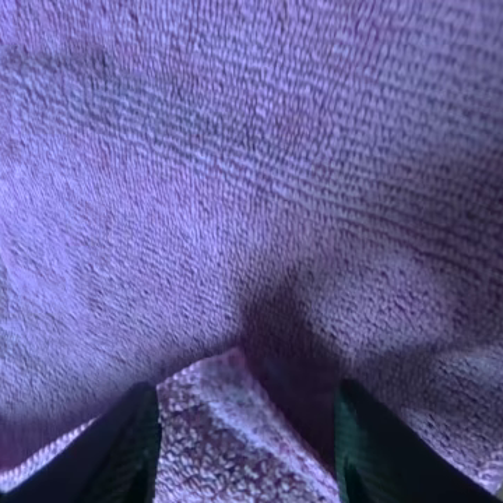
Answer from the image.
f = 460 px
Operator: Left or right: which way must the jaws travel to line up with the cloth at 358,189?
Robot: It's right for the cloth at 358,189.
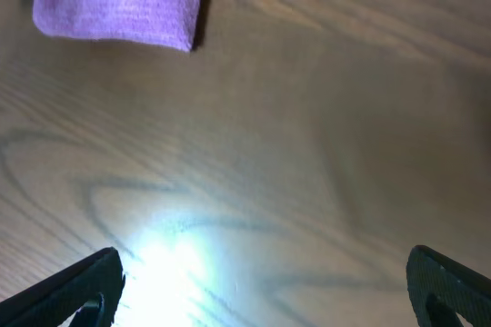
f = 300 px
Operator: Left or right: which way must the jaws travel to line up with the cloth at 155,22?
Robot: It's left for the cloth at 155,22.
